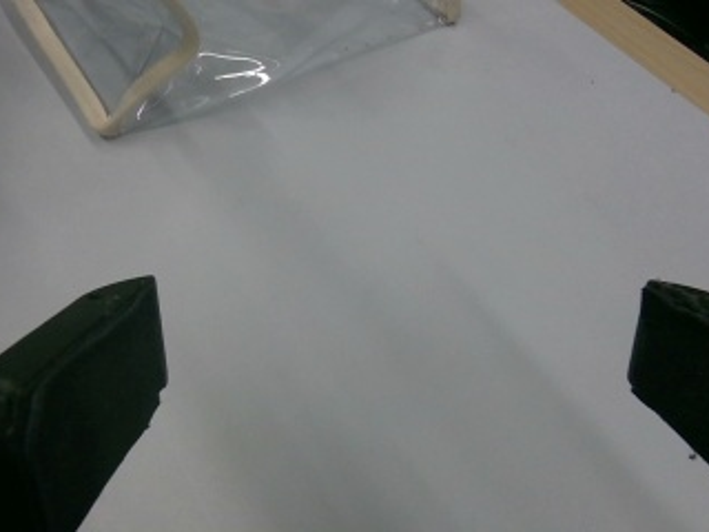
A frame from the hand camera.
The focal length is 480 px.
Which lies at a shorter distance from the camera: the point at (x=200, y=473) or the bag located at (x=220, y=52)?
point at (x=200, y=473)
Which object, the point at (x=659, y=87) or the point at (x=670, y=446), has more distance to the camera?
point at (x=659, y=87)
How much further from the lens than the point at (x=453, y=473) is the point at (x=650, y=65) in centimeters? Digits only.
18.6
the depth at the point at (x=289, y=475) in centimeters? Digits only.
17.8
Depth of the point at (x=315, y=415) from the viewer in centimeters? Digits only.
19.0
